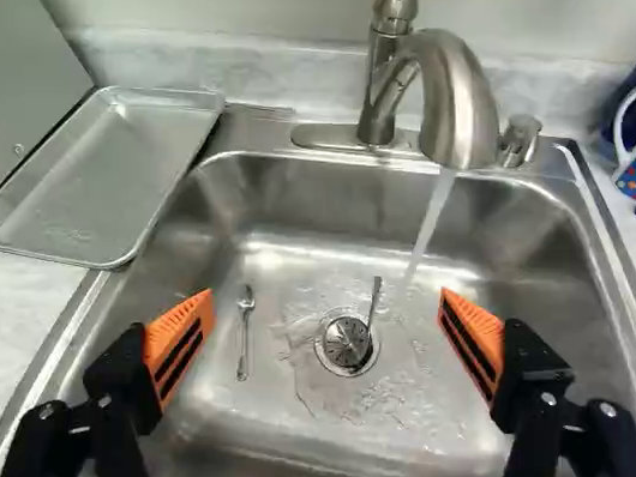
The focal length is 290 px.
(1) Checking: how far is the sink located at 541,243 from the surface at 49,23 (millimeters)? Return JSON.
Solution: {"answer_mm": 775}
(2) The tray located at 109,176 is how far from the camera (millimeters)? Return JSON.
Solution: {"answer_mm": 422}
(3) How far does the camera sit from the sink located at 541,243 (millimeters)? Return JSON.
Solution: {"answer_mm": 404}
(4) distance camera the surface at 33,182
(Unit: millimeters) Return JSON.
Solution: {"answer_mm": 404}
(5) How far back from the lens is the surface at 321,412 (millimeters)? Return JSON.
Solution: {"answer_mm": 446}
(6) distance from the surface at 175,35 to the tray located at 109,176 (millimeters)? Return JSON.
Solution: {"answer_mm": 245}
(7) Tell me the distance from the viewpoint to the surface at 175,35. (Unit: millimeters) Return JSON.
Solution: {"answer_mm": 446}
